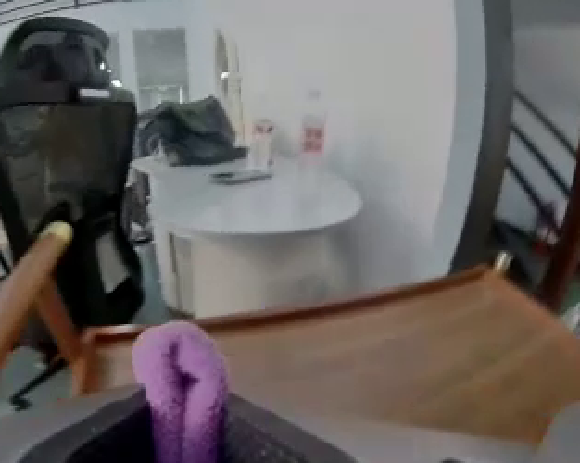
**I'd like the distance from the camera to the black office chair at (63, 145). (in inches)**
The black office chair at (63, 145) sits about 17 inches away.

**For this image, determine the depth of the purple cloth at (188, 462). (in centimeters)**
7 centimeters from the camera.

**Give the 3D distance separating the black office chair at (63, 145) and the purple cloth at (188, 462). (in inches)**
Straight line: 25 inches.

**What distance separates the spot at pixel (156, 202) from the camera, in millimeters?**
Depth: 478 millimeters.

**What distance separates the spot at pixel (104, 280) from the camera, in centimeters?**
It's roughly 58 centimeters from the lens.

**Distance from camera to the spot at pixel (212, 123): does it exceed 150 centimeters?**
No.

